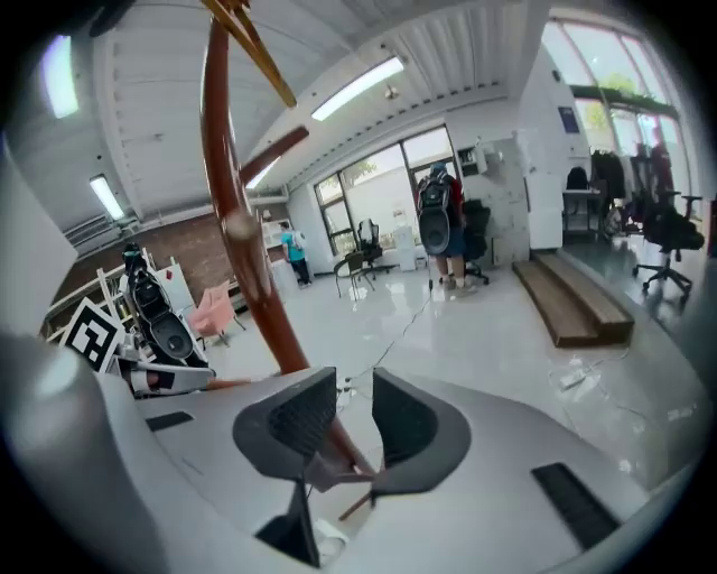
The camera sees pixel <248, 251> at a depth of 13 centimetres.
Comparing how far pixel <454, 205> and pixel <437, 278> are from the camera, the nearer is pixel <454, 205>.
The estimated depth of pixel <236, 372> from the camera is 156 centimetres.
